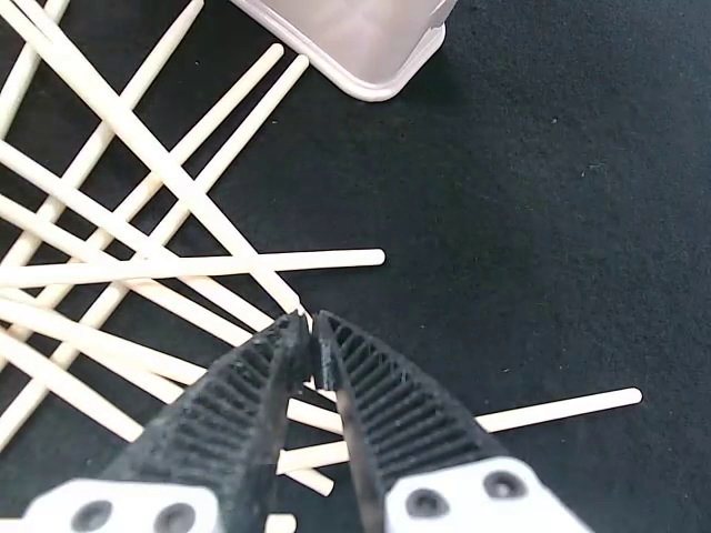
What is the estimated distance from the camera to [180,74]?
0.631 feet

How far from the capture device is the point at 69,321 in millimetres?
150

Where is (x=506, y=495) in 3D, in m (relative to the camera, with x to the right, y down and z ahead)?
(0.024, 0.037, 0.079)

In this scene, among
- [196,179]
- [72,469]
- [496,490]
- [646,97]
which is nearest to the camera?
[496,490]

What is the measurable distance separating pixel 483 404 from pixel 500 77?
150mm

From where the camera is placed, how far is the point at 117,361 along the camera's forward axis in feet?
0.502

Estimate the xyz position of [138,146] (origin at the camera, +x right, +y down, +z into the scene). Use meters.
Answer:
(-0.071, -0.038, 0.171)

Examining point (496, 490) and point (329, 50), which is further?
point (329, 50)

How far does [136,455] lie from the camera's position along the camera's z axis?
0.286 feet

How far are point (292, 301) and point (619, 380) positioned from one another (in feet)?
0.437

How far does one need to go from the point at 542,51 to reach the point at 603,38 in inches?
1.74

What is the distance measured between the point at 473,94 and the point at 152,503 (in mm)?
209

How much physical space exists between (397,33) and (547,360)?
13.5 centimetres

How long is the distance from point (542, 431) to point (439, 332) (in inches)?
2.02

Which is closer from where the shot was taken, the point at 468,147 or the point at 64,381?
the point at 64,381

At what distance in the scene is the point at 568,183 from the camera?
0.227 meters

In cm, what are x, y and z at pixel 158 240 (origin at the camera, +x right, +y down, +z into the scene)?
(-6.3, -0.6, 16.6)

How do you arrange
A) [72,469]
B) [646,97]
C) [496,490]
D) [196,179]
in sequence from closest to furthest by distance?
[496,490] < [72,469] < [196,179] < [646,97]

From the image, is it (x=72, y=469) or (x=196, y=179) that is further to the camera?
(x=196, y=179)

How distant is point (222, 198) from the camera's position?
180 mm

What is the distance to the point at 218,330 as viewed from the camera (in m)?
0.163

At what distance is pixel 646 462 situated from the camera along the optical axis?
19.1 centimetres

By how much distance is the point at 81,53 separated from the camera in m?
0.184
